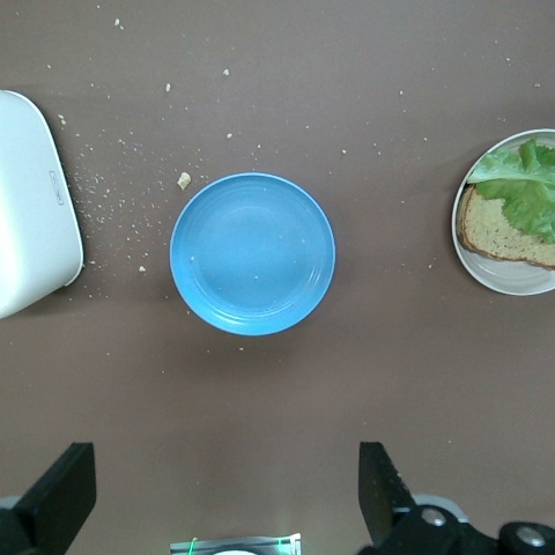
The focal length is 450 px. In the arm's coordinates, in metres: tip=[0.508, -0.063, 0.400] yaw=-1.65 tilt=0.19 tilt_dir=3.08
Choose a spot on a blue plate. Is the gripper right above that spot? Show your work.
Blue plate: pixel (251, 239)
Spot straight below the gripper: (247, 244)
Offset right in the picture ~ 0.006 m
Offset up in the picture ~ 0.006 m
Picture right, in the arm's axes = (cos(yaw), sin(yaw)) = (cos(-1.65), sin(-1.65)) = (-0.079, -0.997)
Picture up, in the arm's axes = (-sin(yaw), cos(yaw)) = (0.997, -0.079)
Move = offset right * picture right + offset up * picture up = 0.006 * (-0.079, -0.997) + 0.006 * (0.997, -0.079) = (0.006, -0.006) m
Goal = tip + move = (0.508, -0.063) + (0.006, -0.006) = (0.514, -0.069) m
Length of the move = sqrt(0.006**2 + (-0.006)**2) = 0.008 m
Lined up (within 0.02 m)? 0.008 < 0.02, so yes
